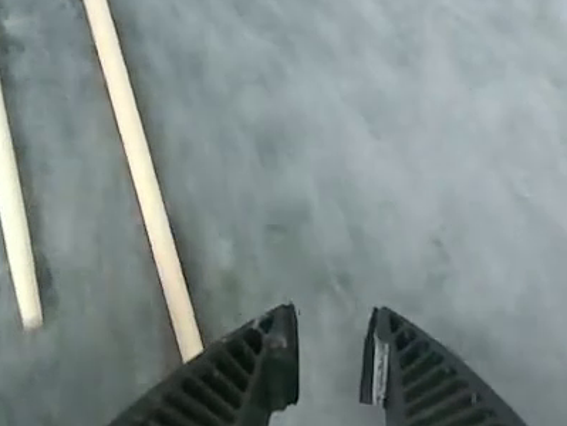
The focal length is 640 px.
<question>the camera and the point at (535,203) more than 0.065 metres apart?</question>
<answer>yes</answer>
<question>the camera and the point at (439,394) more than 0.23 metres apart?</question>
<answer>no</answer>
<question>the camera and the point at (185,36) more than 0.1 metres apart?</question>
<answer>yes</answer>
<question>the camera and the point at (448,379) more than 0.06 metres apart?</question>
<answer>yes</answer>
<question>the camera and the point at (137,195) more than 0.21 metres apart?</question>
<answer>no</answer>
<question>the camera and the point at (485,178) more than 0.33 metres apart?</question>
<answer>no</answer>
